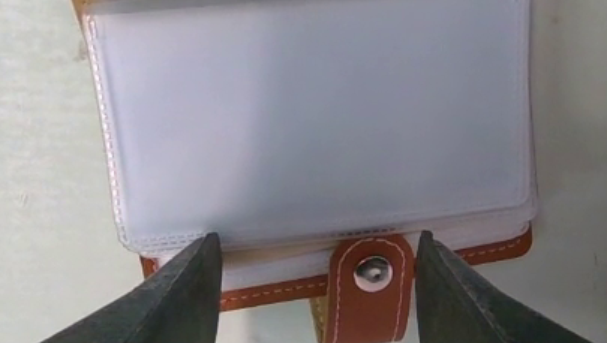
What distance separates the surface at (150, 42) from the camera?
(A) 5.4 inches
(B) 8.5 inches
(A)
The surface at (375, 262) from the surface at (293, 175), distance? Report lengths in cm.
3.0 centimeters
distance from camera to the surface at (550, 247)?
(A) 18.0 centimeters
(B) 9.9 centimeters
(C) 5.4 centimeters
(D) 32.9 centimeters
(A)
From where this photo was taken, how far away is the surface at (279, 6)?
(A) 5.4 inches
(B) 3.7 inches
(A)
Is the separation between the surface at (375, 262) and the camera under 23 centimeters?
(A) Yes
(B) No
(A)
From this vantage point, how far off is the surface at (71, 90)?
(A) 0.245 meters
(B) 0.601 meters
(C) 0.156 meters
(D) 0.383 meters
(C)
